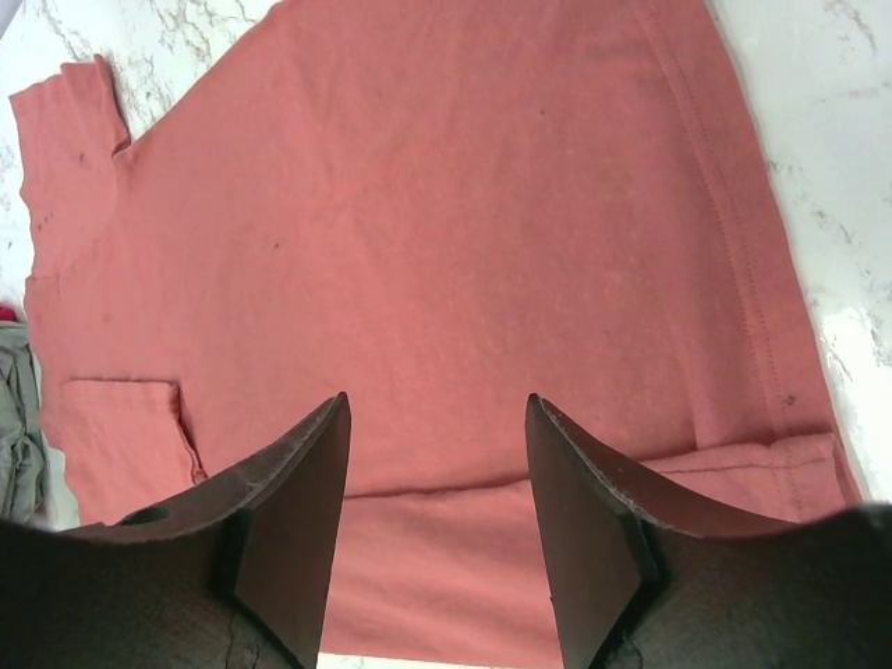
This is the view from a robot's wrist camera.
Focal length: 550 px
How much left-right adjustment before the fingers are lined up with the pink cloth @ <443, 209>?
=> Best guess: 0.3 centimetres right.
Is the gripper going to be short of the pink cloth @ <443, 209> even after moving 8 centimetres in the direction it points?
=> yes
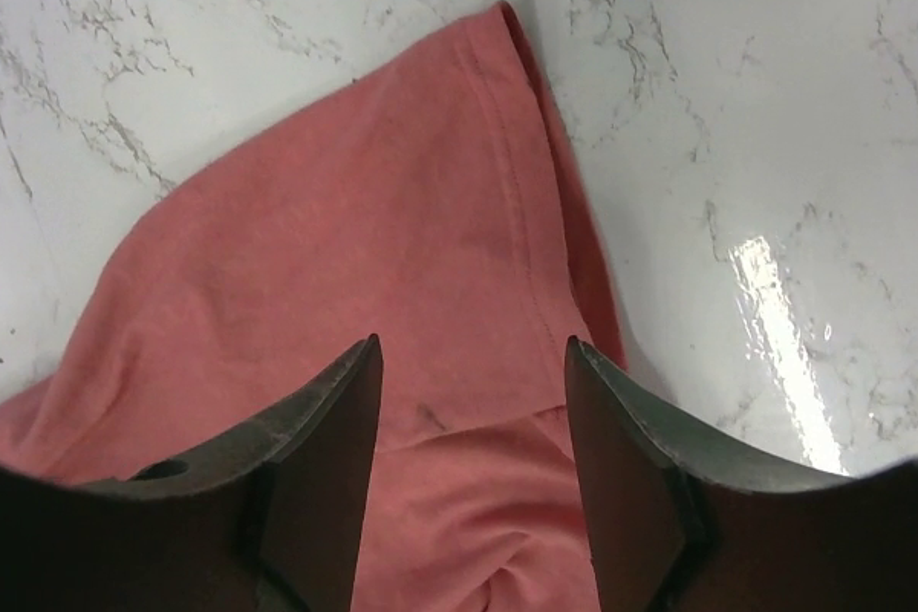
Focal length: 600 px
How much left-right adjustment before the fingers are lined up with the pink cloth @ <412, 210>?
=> Best guess: 2.3 centimetres left.
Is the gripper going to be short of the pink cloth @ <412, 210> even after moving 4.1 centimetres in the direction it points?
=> yes
